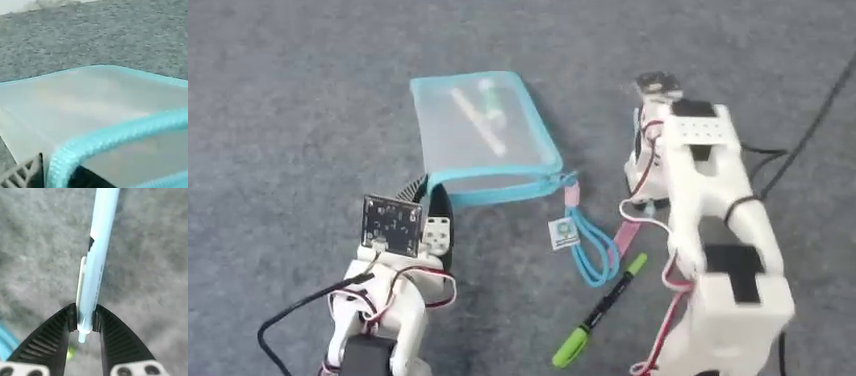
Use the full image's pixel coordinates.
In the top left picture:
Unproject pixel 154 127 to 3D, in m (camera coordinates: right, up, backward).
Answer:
(0.023, -0.013, -0.131)

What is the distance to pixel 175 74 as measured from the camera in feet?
1.081

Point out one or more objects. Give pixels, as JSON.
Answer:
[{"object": "pouch", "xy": [91, 113]}]

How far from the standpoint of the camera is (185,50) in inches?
14.09

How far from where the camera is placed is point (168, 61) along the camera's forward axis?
13.57 inches

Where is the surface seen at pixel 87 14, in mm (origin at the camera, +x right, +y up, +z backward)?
(-8, 99, -428)

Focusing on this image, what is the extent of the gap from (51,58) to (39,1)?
118mm

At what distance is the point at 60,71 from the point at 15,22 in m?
0.122

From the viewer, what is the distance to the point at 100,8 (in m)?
0.437

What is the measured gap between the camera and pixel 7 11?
0.440 m

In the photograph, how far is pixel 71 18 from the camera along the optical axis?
0.422m

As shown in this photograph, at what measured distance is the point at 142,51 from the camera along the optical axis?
361 mm

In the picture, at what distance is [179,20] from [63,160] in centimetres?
32.5

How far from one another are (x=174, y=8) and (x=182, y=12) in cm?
1.4

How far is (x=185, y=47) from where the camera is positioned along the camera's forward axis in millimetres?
363
